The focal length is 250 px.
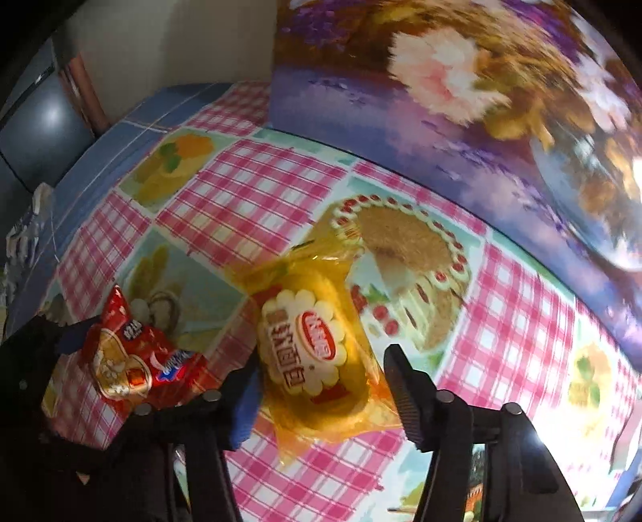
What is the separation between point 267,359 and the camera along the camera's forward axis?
0.095 metres

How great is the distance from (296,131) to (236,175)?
0.244ft

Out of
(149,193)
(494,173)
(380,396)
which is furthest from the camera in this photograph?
(149,193)

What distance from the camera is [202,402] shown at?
0.069 meters

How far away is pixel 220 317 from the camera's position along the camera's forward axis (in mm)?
142

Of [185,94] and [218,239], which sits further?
[185,94]

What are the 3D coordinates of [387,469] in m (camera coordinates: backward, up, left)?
(-0.106, -0.105, -0.035)

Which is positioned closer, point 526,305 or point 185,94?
point 526,305

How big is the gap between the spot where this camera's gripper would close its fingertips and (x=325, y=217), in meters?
0.092

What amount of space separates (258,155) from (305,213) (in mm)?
87

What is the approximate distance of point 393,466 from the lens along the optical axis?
0.350ft

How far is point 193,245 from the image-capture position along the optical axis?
163mm

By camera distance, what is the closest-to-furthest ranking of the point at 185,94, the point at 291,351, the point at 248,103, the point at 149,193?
the point at 291,351, the point at 149,193, the point at 248,103, the point at 185,94

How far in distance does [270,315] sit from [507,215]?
188mm

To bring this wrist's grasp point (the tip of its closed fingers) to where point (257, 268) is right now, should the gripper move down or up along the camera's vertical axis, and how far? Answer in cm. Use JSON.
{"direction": "up", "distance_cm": 4.5}

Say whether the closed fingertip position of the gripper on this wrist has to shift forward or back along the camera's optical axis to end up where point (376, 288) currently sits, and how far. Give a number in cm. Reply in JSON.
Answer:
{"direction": "forward", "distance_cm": 1.9}

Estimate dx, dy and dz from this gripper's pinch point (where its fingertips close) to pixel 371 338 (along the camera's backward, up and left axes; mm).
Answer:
(-7, 5, -25)

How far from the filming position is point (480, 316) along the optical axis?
0.140 metres

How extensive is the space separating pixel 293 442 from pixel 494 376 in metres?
0.130

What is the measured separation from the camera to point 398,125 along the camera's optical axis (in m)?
0.157

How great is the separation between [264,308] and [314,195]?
11.3 cm

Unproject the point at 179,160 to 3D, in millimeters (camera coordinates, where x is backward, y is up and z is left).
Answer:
(-207, 130, 156)

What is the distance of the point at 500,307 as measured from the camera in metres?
0.142

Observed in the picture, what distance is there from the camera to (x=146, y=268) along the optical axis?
0.513 feet

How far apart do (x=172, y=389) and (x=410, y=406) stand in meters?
0.123

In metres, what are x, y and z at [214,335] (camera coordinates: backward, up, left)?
(-0.138, -0.032, 0.068)
